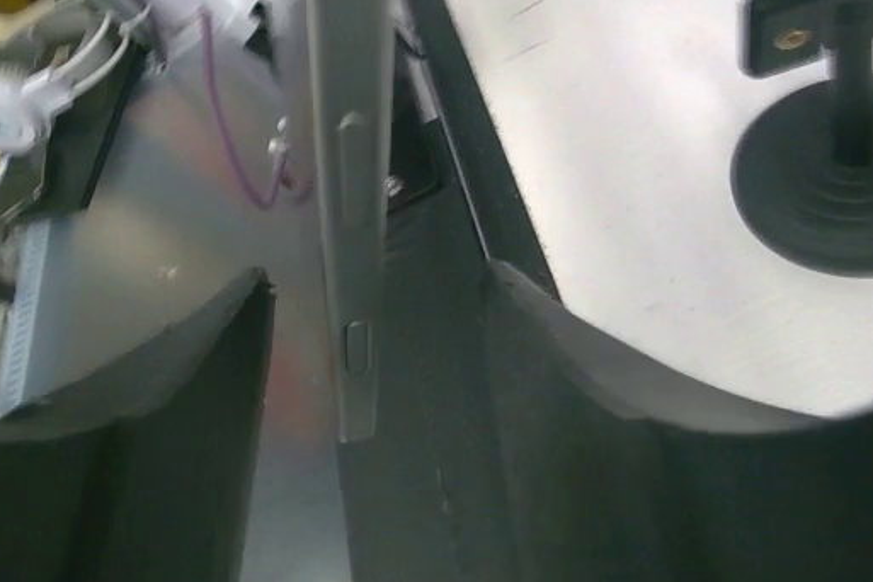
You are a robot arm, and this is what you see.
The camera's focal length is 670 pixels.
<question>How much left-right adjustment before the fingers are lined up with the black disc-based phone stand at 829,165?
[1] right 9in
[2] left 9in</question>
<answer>1</answer>
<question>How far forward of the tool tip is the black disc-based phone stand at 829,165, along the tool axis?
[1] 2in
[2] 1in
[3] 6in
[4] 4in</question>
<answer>3</answer>
